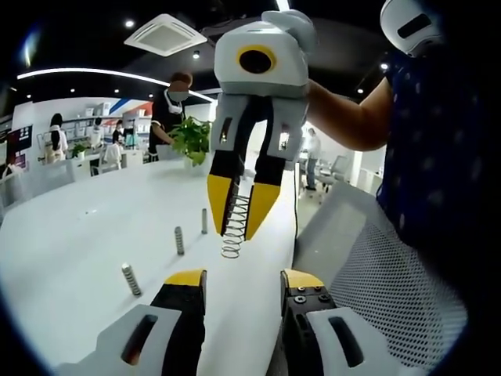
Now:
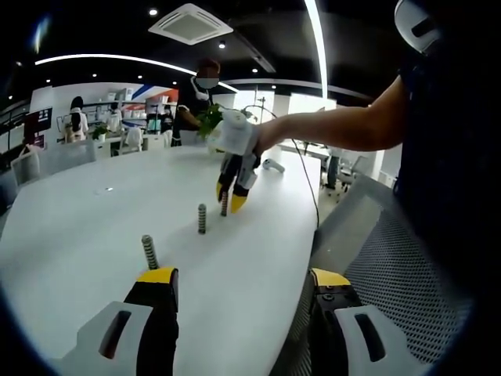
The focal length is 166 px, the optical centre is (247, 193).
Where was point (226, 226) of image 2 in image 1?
[206, 243]
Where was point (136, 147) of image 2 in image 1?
[115, 164]
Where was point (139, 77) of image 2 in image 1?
[116, 91]
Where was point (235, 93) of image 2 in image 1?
[210, 103]
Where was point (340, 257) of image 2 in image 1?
[327, 264]
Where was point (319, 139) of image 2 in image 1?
moved
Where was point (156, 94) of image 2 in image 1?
[133, 108]
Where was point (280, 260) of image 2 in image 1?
[265, 274]
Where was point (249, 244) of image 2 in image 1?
[231, 260]
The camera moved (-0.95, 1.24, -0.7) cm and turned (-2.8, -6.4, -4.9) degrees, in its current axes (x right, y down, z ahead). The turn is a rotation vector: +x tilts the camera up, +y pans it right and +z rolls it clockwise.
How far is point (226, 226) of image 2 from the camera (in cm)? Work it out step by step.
In image 1: (206, 243)
Lens distortion: small
Corrected for the turn = (206, 243) rotated by (2.8, 6.4, 4.9) degrees = (222, 231)
Shift in y = 231 − 226 = 5 px, too small to triangulate
Depth by eye ≈ 33.3 cm
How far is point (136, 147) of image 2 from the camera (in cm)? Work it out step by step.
In image 1: (115, 164)
Lens distortion: too large to triangulate
Depth by eye ≈ 221.3 cm
